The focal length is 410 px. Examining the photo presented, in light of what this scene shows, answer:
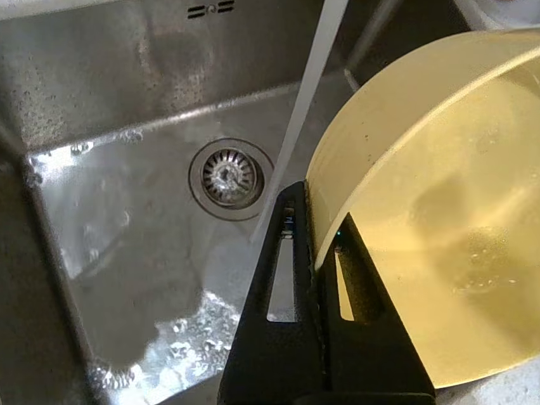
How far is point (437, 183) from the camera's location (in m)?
0.174

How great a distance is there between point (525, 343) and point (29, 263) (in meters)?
0.425

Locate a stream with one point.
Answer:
[303,109]

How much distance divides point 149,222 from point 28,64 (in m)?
0.217

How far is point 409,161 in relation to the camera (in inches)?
6.56

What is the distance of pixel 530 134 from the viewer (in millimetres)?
155

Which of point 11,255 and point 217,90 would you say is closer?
point 11,255

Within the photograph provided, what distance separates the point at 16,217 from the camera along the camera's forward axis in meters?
0.426

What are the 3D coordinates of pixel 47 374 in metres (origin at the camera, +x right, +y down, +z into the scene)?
(-0.191, 0.147, 0.342)

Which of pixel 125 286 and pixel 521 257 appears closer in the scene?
pixel 521 257

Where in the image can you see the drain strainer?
(227, 176)

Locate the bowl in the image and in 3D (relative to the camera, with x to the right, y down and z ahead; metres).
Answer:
(494, 236), at (0.096, 0.014, 0.175)

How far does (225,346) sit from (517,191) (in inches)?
15.36

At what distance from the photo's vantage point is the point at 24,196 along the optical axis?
0.478 metres

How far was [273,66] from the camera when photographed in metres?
0.552

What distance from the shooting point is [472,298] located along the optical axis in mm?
173

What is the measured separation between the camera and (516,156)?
0.531ft

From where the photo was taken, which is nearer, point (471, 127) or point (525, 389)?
point (471, 127)

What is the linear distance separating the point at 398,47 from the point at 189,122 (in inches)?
11.46

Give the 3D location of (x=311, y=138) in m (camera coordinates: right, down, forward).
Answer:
(0.059, -0.090, 0.586)
